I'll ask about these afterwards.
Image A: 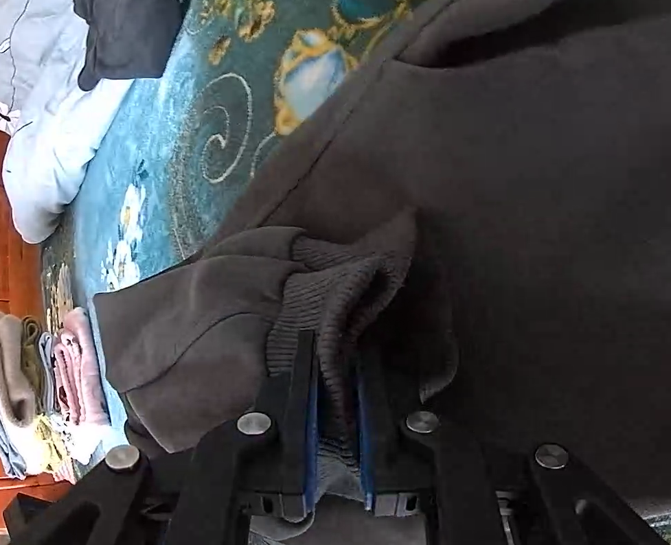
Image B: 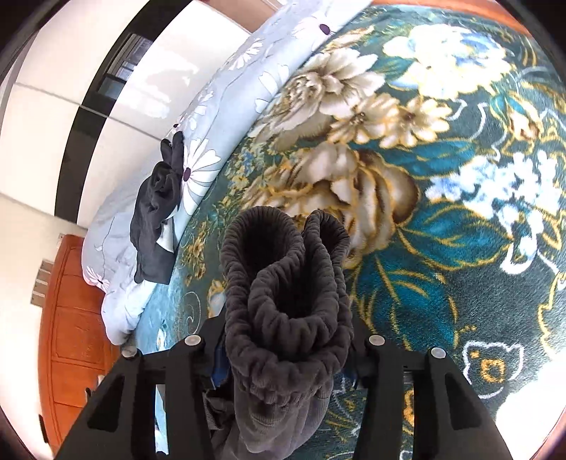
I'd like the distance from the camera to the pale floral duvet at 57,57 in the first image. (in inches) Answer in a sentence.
From the lens, the pale floral duvet at 57,57 in the first image is about 21.8 inches away.
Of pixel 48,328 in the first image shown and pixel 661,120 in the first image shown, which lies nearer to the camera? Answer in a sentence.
In the depth comparison of pixel 48,328 in the first image shown and pixel 661,120 in the first image shown, the closer one is pixel 661,120 in the first image shown.
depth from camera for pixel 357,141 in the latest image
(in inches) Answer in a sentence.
The distance from the camera to pixel 357,141 in the latest image comes out to 8.1 inches.
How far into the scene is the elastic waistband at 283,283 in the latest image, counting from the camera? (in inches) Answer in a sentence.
The photo places the elastic waistband at 283,283 in the latest image at a depth of 3.5 inches.
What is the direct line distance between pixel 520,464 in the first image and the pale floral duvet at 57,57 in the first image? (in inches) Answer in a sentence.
The distance from pixel 520,464 in the first image to the pale floral duvet at 57,57 in the first image is 32.6 inches.
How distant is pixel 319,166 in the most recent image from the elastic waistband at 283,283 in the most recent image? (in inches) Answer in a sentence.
The direct distance between the elastic waistband at 283,283 in the most recent image and pixel 319,166 in the most recent image works out to 7.3 inches.
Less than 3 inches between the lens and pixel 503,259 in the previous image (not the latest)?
no
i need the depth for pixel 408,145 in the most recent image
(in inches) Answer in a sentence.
Pixel 408,145 in the most recent image is at a depth of 6.4 inches.
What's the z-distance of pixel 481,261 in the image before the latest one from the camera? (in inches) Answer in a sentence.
From the lens, pixel 481,261 in the image before the latest one is about 4.7 inches away.
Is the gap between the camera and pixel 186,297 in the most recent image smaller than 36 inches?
yes
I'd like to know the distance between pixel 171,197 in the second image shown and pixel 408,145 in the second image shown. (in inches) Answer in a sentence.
A string stretched from pixel 171,197 in the second image shown to pixel 408,145 in the second image shown would measure 18.0 inches.
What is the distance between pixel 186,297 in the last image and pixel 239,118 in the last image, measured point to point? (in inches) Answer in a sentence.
Measured in 3D, the distance from pixel 186,297 in the last image to pixel 239,118 in the last image is 14.3 inches.
